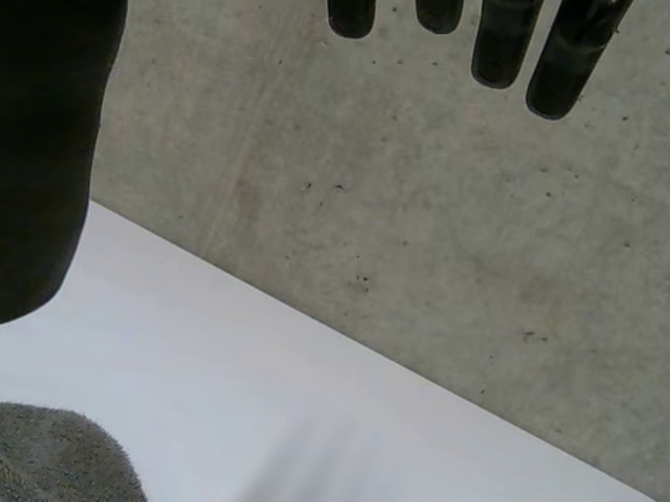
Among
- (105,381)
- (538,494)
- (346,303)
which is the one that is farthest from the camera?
(346,303)

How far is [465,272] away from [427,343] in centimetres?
10.1

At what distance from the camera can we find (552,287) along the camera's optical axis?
2.101 feet

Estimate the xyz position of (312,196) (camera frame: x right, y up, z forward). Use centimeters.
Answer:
(-2.8, 6.7, 69.8)

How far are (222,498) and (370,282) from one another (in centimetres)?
34.5

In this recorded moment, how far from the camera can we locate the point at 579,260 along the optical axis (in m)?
0.628

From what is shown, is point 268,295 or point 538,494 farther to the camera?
point 268,295

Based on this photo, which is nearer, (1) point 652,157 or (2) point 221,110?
(1) point 652,157

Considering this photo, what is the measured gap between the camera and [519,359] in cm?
66.4

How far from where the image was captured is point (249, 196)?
72.0 centimetres

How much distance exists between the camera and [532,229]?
635mm

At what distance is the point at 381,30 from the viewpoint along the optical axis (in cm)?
64.2

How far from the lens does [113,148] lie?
2.499ft

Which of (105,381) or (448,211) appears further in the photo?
(448,211)

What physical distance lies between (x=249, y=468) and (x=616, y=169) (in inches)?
18.83

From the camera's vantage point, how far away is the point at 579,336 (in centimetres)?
64.1

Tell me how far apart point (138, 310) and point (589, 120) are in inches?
20.21

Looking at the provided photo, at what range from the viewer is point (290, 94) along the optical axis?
2.242 feet

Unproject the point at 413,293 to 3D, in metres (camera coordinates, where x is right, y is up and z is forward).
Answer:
(0.095, -0.052, 0.685)

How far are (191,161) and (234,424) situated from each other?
15.21 inches

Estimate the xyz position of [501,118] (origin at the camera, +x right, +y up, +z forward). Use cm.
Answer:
(18.6, 14.8, 62.4)

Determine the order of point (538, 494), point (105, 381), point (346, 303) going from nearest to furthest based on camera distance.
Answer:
point (105, 381) < point (538, 494) < point (346, 303)

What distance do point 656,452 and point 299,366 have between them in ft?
1.373
